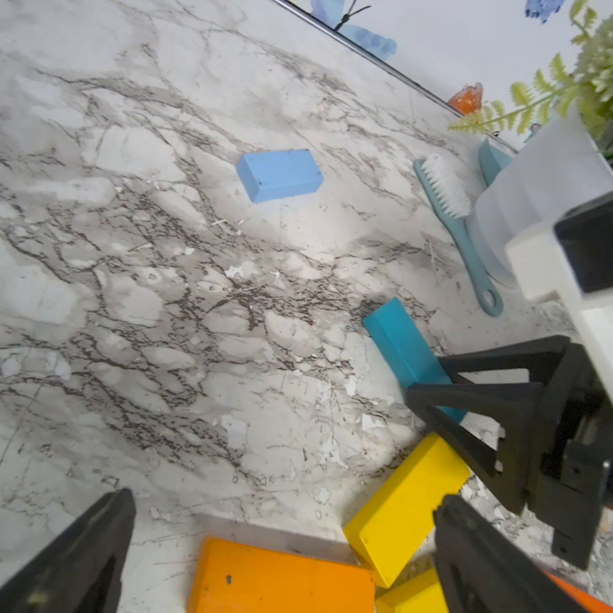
**From the fingertips, how would one move along the gripper's axes to arrive at the teal brush near <443, 188>? No need to be exact. Use a full sentence.**
The end effector reaches the teal brush near <443, 188> with its fingertips after moving 6 in to the right, 1 in up and 11 in forward.

**What is the distance that the fingertips are from the light-blue block near <276, 173>? No need to be exact. Use a full sentence.**
Right now, the light-blue block near <276, 173> is 8 in from the gripper tips.

